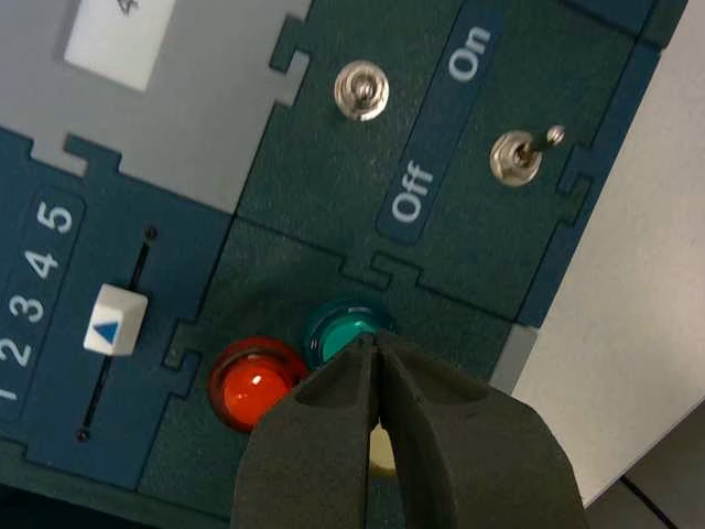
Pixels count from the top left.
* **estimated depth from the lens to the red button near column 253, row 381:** 14.9 cm
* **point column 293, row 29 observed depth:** 14.3 cm
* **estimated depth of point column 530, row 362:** 26.0 cm
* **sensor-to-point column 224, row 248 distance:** 15.0 cm
